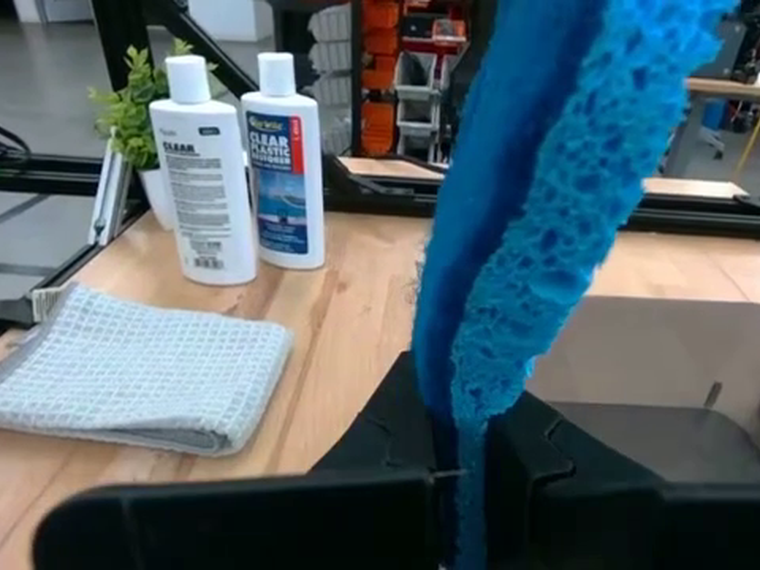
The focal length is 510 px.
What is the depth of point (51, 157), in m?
0.62
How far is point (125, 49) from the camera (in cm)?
48.0
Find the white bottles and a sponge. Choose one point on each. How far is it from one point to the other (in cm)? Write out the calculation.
White bottles: pixel (212, 178), depth ≈ 39.1 cm
Sponge: pixel (558, 208), depth ≈ 6.2 cm
Offset across the image ≈ 17.9 cm
Depth offset = 39.1 - 6.2 = 32.9 cm
Distance = √(offset across the image² + depth offset²) = √(17.9² + 32.9²) = 37.5 cm
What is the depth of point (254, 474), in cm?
28.5
